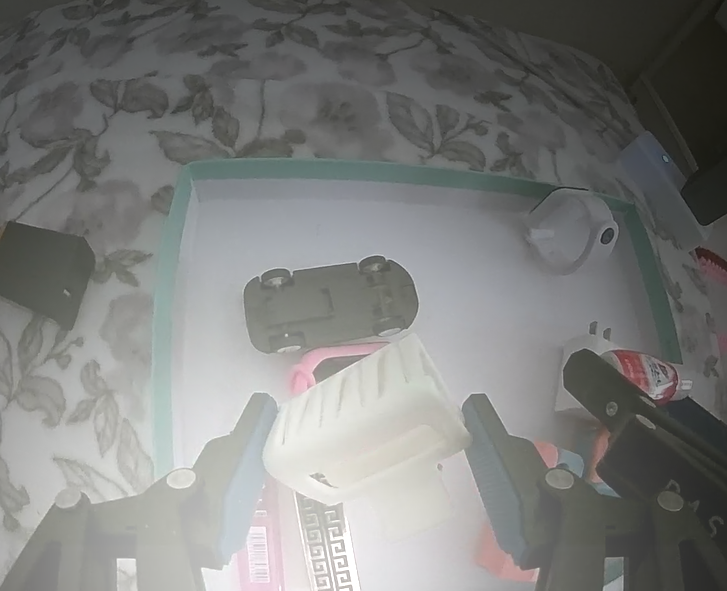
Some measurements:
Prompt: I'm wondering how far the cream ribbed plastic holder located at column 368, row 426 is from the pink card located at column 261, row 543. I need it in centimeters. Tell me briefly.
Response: Looks like 9.3 cm.

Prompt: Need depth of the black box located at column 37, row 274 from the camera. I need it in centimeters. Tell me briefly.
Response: Approximately 13.7 cm.

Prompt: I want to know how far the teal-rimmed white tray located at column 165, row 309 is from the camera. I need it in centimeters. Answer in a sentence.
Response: The camera is 15.1 cm from the teal-rimmed white tray located at column 165, row 309.

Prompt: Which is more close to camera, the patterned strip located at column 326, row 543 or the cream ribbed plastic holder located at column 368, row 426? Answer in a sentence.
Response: Pretty sure it's the cream ribbed plastic holder.

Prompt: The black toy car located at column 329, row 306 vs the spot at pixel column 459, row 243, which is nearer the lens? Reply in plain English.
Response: The black toy car located at column 329, row 306, I think.

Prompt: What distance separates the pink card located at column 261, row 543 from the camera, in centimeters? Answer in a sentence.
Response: Its depth is about 13.6 cm.

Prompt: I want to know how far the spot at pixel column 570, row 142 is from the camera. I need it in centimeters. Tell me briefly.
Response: 28.2 cm or so.

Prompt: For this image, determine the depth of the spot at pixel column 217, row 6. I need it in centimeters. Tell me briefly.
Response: Somewhere near 26.7 cm.

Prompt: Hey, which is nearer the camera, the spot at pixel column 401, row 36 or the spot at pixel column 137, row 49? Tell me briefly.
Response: Closer: the spot at pixel column 137, row 49

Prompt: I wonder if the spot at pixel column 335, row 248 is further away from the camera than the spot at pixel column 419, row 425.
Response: Yes

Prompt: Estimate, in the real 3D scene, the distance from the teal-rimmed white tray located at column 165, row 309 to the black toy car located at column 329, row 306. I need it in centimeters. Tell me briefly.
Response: Close to 6.9 cm.

